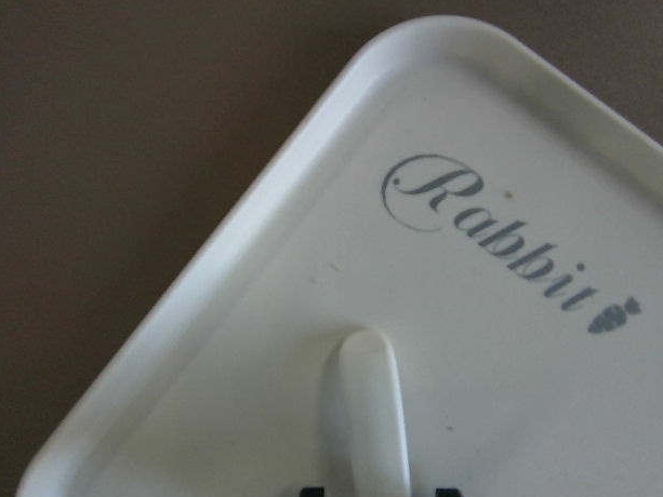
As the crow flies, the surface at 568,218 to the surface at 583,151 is 2.1 cm.
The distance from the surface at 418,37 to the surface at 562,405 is 12.1 cm.
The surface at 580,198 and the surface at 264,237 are 10.0 cm apart.
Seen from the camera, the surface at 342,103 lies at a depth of 15.3 cm.
